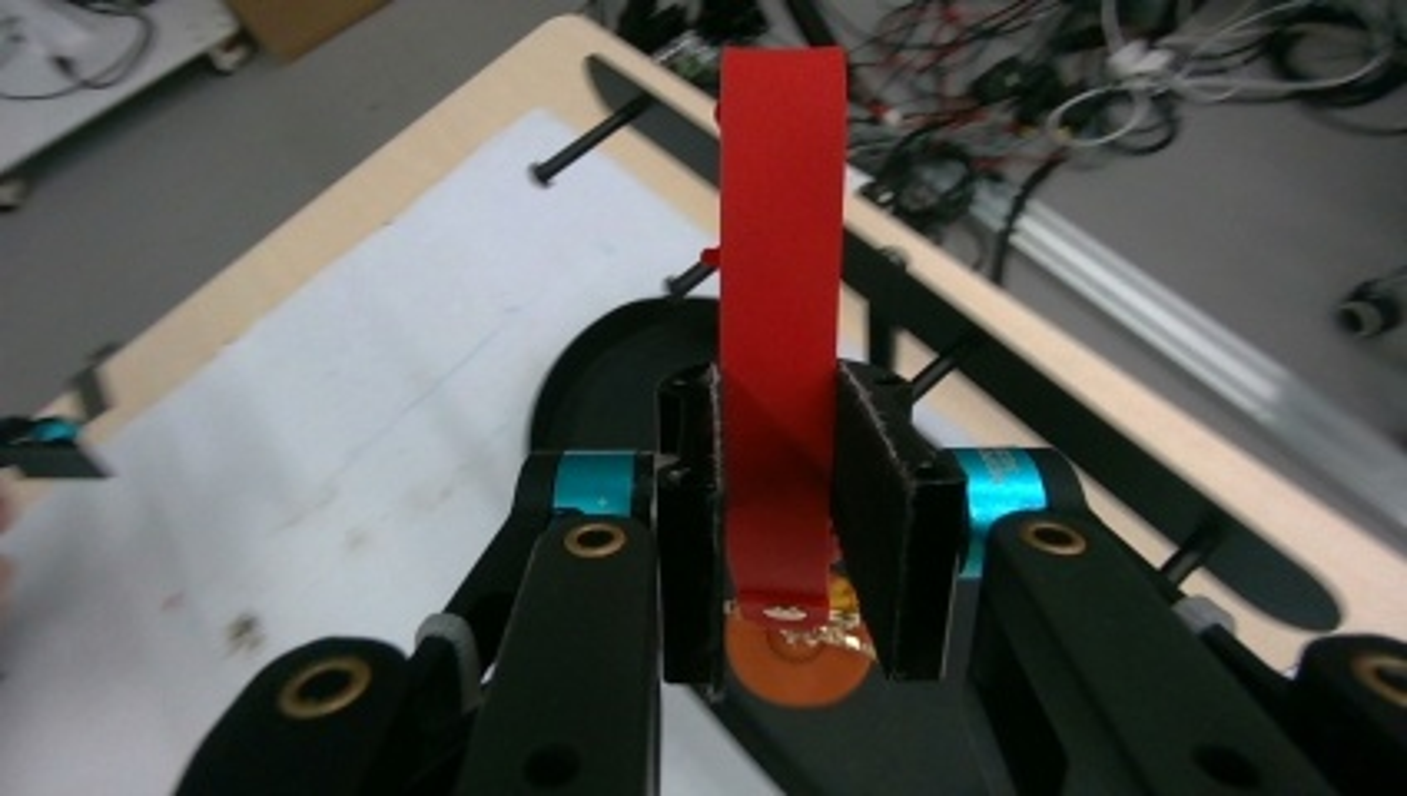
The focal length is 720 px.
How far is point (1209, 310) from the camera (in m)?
1.022
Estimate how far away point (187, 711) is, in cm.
36.8
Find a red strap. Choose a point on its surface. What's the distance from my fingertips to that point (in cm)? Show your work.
Where the fingertips would meet: at (759, 439), depth ≈ 11.2 cm
Red strap: at (784, 84), depth ≈ 9.7 cm
Forward = object depth − fingertip depth = 9.7 − 11.2 = -1.5 cm
Right of the fingertips ≈ 0.2 cm
Down from the fingertips ≈ -4.9 cm
Total distance = √(forward² + right² + down²) = √((-1.5)² + 0.2² + (-4.9)²) = 5.1 cm
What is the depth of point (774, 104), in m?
0.097
